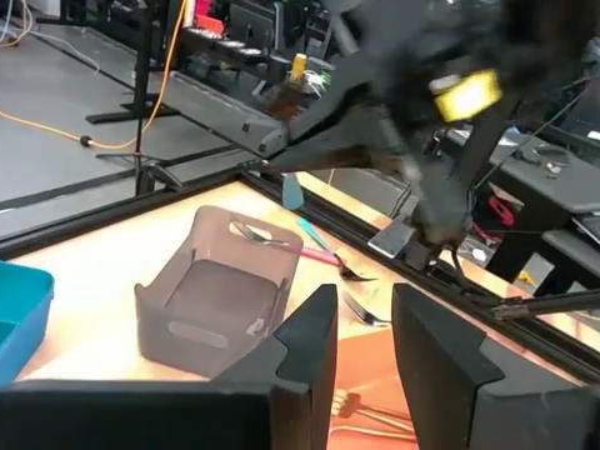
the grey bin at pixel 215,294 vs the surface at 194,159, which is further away The surface at 194,159.
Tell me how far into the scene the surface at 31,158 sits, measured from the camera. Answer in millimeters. The camera is 2227 mm from the surface at 31,158.
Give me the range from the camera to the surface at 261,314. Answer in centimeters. Maybe 49.5 cm.
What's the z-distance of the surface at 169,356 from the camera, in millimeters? It's roughly 383 mm from the lens.
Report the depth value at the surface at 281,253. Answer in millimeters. It's 519 mm away.
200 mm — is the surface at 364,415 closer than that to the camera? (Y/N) N
